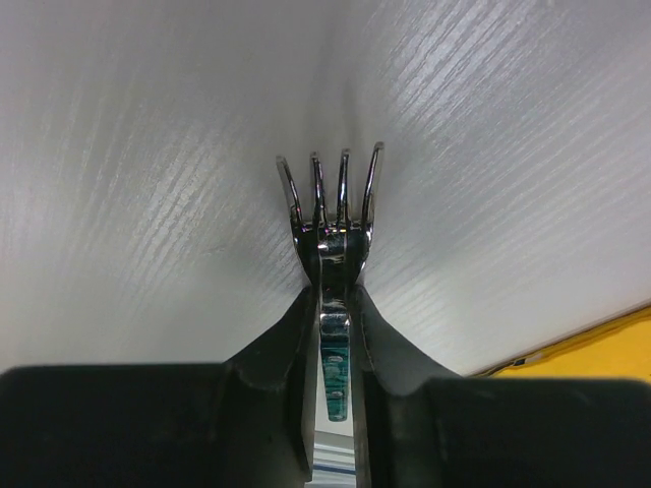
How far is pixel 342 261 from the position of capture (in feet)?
0.39

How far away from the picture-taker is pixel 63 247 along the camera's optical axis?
126 millimetres

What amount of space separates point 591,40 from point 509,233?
5.7 cm

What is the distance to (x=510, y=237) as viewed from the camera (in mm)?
121

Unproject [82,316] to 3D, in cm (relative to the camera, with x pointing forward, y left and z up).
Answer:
(16.0, 10.1, -2.9)

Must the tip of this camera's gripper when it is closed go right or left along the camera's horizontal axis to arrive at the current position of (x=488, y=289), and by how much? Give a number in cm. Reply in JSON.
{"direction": "right", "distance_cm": 5.6}

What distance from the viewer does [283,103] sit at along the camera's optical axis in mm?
87

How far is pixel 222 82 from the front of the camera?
8.3cm

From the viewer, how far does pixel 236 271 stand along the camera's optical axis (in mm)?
135

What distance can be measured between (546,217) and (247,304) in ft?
0.35

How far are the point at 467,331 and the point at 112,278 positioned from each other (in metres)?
0.14

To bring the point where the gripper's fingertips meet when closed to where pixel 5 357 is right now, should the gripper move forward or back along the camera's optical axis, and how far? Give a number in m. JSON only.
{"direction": "forward", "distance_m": 0.042}

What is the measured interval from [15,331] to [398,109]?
18.6 cm

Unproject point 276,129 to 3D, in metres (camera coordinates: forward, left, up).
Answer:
(0.092, 0.013, 0.027)

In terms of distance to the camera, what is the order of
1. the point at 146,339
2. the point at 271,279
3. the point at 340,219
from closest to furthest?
1. the point at 340,219
2. the point at 271,279
3. the point at 146,339

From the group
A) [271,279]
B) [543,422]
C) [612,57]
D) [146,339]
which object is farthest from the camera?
[146,339]

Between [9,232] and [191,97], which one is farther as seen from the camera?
[9,232]

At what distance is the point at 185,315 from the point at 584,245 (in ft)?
0.48

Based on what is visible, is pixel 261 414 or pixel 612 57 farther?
pixel 612 57

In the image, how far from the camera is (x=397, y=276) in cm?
13.7

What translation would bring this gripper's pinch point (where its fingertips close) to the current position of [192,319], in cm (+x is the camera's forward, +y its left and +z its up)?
(1.2, 5.7, -1.1)

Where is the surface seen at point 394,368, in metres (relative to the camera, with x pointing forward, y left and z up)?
(0.074, -0.012, -0.023)

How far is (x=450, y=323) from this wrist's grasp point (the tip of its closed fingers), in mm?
52

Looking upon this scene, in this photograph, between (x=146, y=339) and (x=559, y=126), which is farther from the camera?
(x=146, y=339)

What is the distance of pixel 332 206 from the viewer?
110 mm

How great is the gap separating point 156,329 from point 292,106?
123 millimetres

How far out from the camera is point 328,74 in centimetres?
8.2
